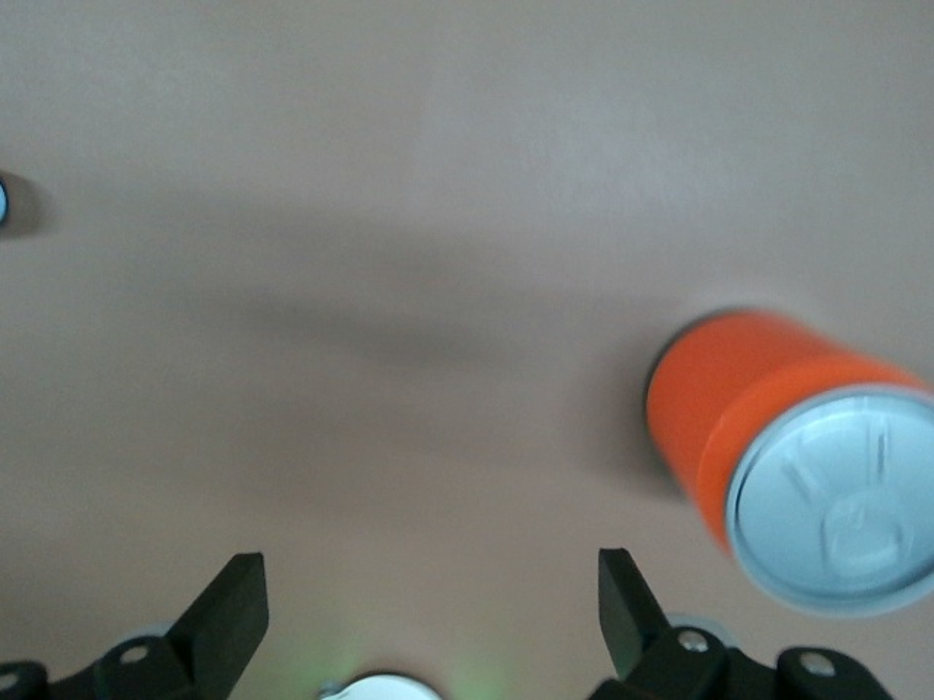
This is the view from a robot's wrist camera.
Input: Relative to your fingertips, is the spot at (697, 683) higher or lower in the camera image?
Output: In the camera image, the spot at (697, 683) appears lower than the fingertips.
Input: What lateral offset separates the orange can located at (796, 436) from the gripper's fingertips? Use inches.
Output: Probably 8.6 inches right.
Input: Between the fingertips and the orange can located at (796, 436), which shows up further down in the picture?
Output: In the picture, the fingertips appear further down.
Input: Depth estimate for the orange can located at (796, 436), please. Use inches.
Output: It's roughly 14.0 inches from the lens.
